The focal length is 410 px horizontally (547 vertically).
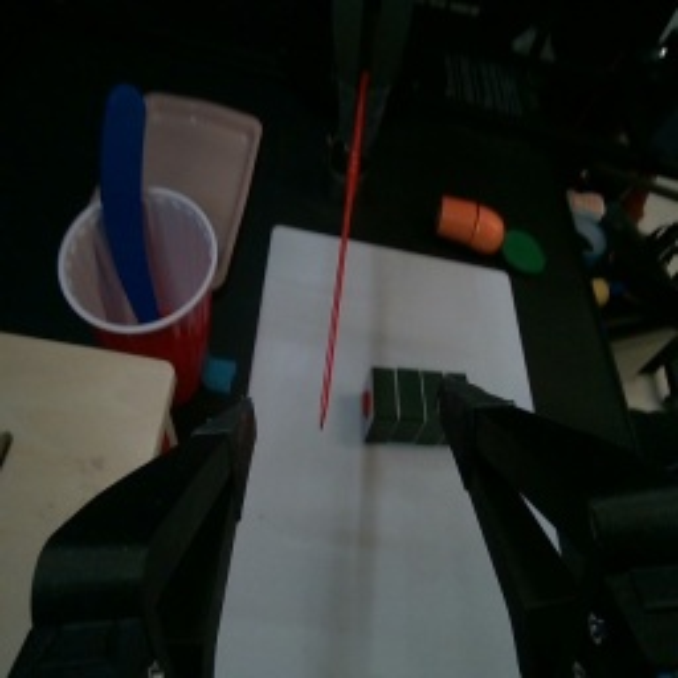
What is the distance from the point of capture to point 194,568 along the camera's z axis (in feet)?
0.362

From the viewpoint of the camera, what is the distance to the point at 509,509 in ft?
0.371

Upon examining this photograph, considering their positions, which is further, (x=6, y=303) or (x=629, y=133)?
(x=629, y=133)

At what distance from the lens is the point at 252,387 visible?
1.281ft

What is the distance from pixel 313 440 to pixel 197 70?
0.467 m

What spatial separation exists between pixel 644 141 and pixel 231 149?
67.2cm

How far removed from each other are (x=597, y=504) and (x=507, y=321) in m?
0.435

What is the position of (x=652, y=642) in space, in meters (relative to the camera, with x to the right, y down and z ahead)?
(0.050, 0.035, 0.064)

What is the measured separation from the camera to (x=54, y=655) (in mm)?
70

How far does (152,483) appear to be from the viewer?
0.304 ft

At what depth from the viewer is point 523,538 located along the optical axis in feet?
0.356

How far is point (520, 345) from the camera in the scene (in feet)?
1.529

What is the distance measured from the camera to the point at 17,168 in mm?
463

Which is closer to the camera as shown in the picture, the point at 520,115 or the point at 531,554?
the point at 531,554

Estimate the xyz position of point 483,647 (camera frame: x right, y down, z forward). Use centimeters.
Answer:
(11.4, 17.9, 32.1)

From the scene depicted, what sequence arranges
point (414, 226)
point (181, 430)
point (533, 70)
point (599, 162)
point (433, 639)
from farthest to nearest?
point (533, 70)
point (599, 162)
point (414, 226)
point (181, 430)
point (433, 639)

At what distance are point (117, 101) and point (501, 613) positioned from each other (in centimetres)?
41.1

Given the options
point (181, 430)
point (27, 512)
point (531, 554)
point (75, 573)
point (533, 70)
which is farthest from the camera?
point (533, 70)

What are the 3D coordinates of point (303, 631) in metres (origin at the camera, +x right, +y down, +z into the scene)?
(-0.028, 0.162, 0.308)

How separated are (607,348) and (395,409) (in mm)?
309

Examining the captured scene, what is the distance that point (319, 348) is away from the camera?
42.1 centimetres

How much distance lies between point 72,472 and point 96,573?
0.177 meters
